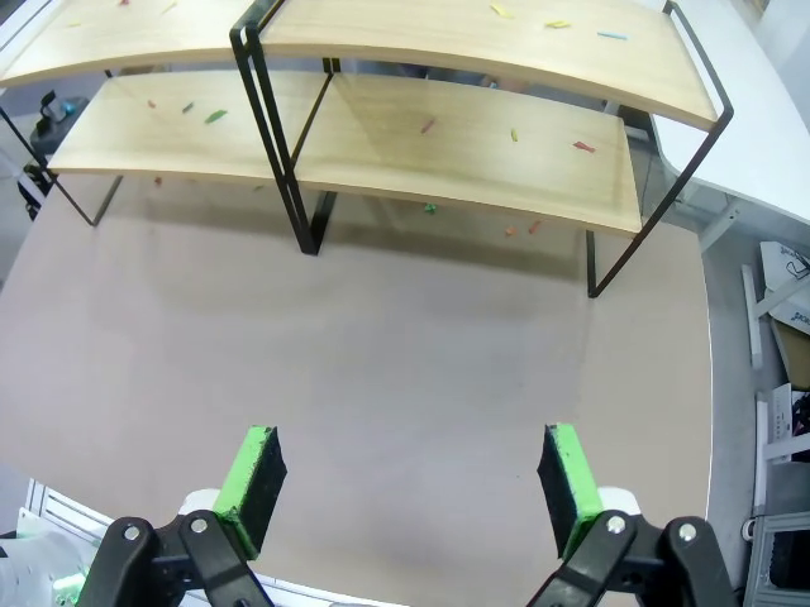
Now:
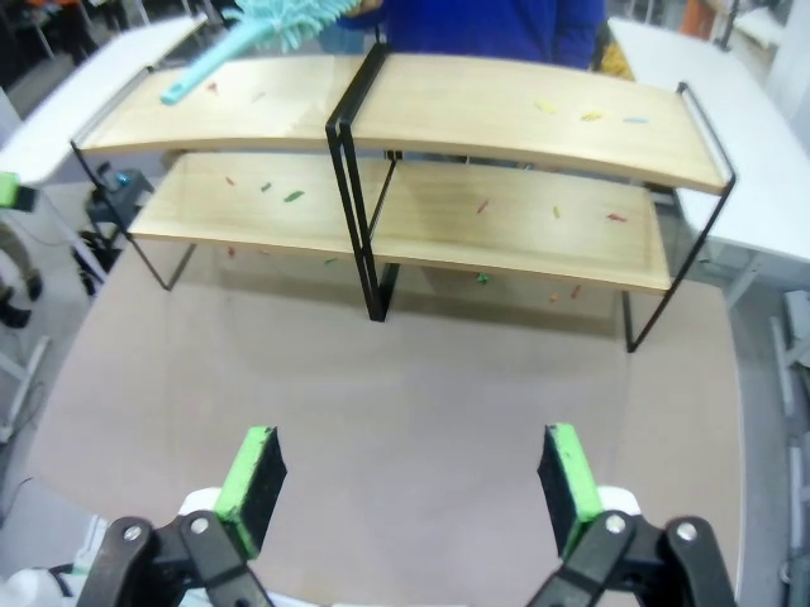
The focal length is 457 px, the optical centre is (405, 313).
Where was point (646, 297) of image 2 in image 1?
[613, 238]
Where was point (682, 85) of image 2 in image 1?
[670, 5]
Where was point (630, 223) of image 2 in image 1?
[600, 154]
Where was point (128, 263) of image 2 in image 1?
[53, 200]
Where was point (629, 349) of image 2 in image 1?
[591, 294]
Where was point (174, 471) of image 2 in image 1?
[97, 424]
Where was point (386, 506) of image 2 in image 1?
[315, 464]
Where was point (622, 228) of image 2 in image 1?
[589, 159]
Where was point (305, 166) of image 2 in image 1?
[231, 83]
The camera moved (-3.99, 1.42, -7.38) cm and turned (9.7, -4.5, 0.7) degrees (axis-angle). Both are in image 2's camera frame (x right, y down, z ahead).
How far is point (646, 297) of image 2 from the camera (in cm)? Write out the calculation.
In image 1: (613, 238)
Lens distortion: too large to triangulate
Estimated depth ≈ 70.0 cm
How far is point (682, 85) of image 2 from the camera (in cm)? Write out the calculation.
In image 1: (670, 5)
Lens distortion: too large to triangulate
Estimated depth ≈ 46.8 cm
